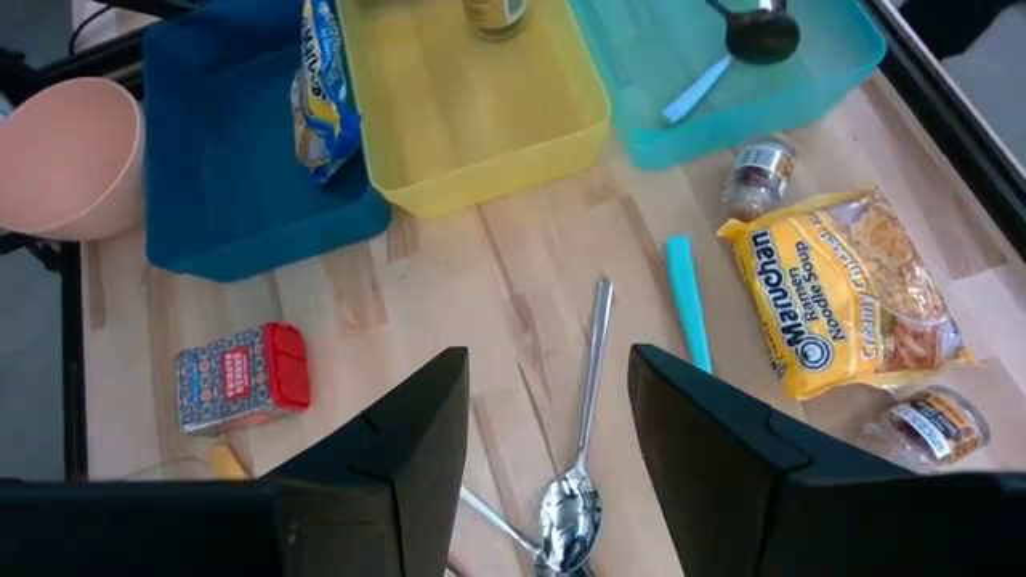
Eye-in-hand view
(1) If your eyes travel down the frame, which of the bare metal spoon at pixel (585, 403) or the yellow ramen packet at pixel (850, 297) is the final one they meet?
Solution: the bare metal spoon
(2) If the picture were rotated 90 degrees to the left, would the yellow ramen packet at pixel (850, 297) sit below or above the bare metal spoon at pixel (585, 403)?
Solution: above
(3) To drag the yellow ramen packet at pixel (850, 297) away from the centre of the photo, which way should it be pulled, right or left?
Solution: right
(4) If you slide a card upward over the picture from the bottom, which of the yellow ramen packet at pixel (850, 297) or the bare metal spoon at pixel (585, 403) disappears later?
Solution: the yellow ramen packet
